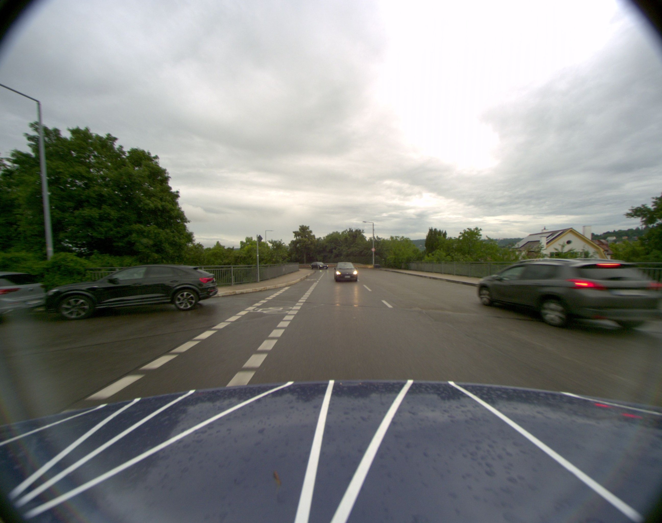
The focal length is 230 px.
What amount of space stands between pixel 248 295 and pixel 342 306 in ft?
19.2

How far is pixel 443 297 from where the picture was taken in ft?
33.6

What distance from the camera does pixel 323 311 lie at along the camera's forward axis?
7801mm

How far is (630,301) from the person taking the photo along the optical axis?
3.90 meters

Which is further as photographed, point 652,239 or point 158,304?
point 652,239

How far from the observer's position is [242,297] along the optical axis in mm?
11232

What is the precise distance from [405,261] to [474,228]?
33.6ft

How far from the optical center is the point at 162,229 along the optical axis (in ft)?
49.3

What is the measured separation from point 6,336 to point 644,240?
3957 centimetres

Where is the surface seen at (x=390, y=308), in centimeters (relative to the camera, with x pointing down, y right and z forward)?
(151, 196, 787)

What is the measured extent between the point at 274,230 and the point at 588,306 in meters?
48.4

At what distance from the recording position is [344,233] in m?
66.4

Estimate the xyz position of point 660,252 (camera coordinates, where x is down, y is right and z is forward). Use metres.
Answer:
(-0.99, 27.57, 19.53)

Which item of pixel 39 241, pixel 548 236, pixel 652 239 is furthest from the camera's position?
pixel 548 236

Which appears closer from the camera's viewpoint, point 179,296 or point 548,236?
point 179,296

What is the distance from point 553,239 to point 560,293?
131 ft

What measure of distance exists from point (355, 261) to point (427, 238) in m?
18.2

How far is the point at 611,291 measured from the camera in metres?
4.18

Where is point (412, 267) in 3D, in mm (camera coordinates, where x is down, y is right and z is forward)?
(485, 11092, 32363)

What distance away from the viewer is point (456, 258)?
28.0 metres

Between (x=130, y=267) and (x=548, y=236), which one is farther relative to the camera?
(x=548, y=236)

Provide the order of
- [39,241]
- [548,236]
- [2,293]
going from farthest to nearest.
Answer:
1. [548,236]
2. [39,241]
3. [2,293]

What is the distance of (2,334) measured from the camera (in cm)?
603
